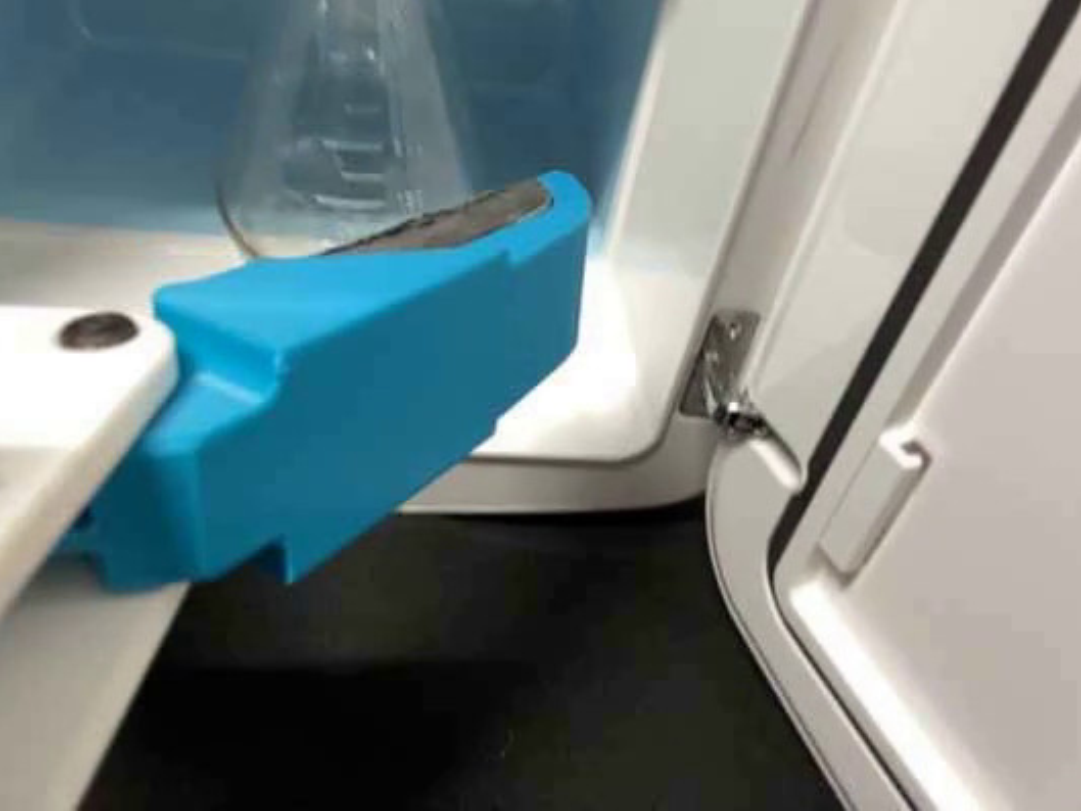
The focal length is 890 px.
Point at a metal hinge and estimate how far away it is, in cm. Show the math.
Position in the image: (716, 393)
Opposite edges: (715, 313), (726, 433)
Apparent size = sqrt((726 - 715)**2 + (433 - 313)**2) = 121 px
Actual size ~ 2.8 cm
Depth = focal length * actual size / apparent size = 890 * 2.8 / 121 = 20.6 cm
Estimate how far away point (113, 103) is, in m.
0.334
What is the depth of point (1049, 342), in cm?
14.3
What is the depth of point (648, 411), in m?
0.234
